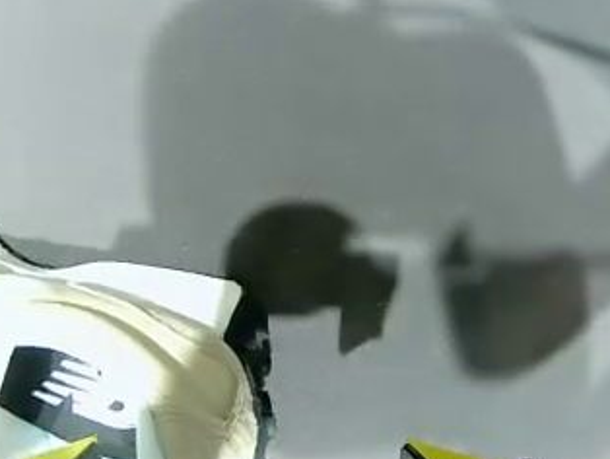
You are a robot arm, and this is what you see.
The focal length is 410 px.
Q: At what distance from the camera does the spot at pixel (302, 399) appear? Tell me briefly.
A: The camera is 7.7 inches from the spot at pixel (302, 399).
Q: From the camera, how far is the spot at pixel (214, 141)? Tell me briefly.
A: Depth: 7.3 inches.
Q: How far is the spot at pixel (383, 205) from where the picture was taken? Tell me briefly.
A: I'd estimate 7.7 inches.
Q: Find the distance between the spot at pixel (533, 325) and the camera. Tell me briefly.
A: The depth is 8.2 inches.
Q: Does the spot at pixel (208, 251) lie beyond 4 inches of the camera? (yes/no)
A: yes
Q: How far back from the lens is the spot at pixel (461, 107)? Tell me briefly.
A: It's roughly 7.7 inches from the lens.
